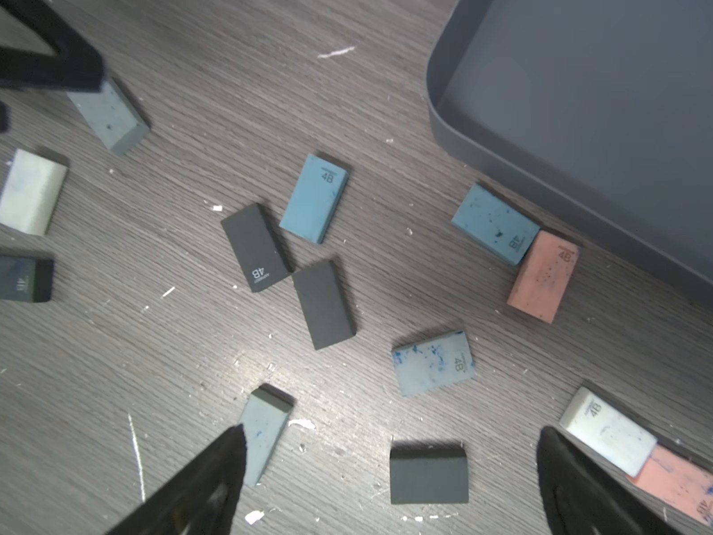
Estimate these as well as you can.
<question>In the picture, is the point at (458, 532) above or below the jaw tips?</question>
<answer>below</answer>
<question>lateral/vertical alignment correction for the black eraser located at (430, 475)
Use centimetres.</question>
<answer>right 1.6 cm and down 8.5 cm</answer>
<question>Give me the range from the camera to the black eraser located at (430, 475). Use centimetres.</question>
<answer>16.9 cm</answer>
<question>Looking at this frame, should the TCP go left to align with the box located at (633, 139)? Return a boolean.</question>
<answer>false</answer>
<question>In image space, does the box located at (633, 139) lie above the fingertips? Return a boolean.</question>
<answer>true</answer>
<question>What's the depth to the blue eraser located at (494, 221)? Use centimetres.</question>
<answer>17.0 cm</answer>
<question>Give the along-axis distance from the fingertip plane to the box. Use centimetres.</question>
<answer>12.6 cm</answer>
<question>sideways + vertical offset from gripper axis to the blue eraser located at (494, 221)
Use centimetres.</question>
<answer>right 5.3 cm and up 3.4 cm</answer>
